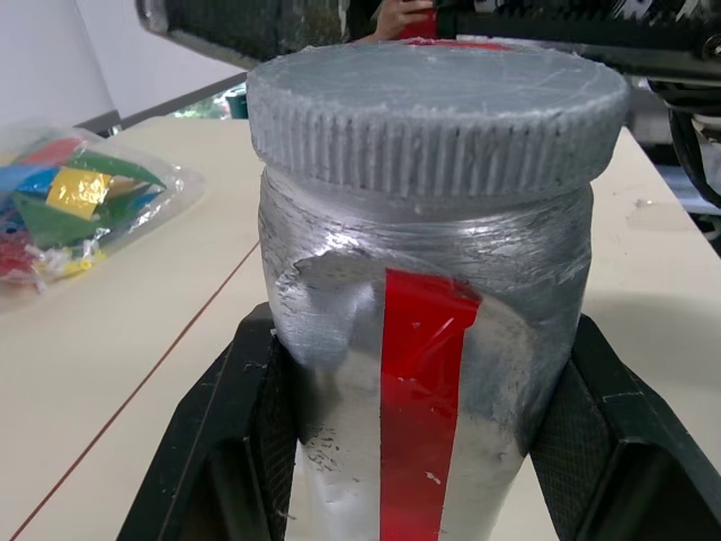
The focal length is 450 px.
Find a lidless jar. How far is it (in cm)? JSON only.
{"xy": [426, 200], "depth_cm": 5.1}
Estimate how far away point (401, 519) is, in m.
0.08
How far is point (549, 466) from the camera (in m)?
0.07
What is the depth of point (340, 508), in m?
0.08
